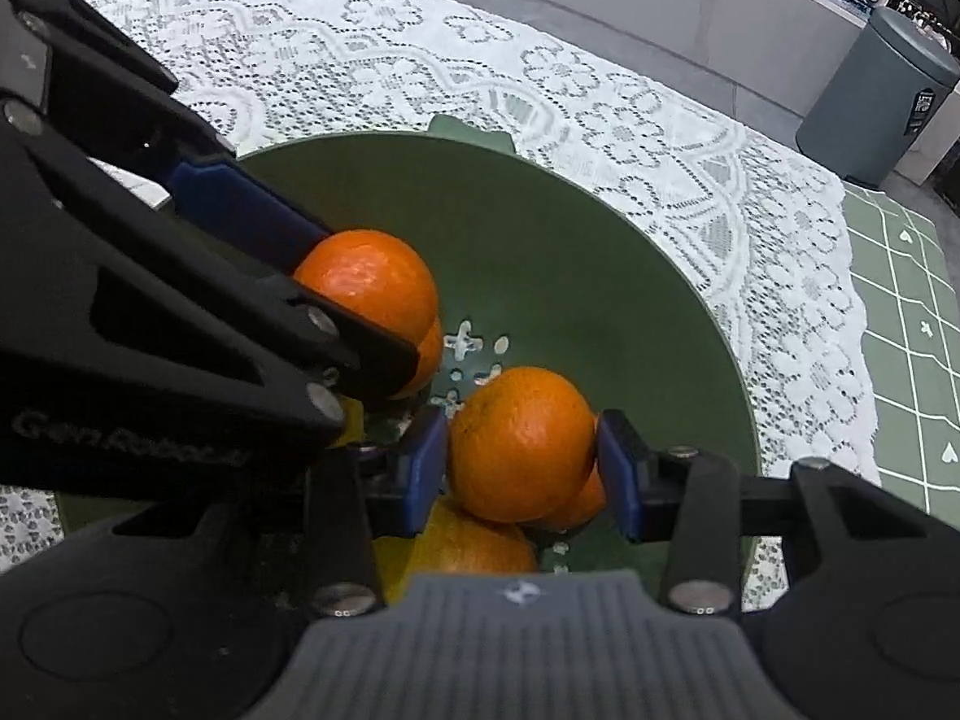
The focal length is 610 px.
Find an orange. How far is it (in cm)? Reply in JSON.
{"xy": [521, 444], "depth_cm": 13.8}
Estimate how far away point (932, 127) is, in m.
1.308
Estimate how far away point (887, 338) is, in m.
0.344
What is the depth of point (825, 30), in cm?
125.5
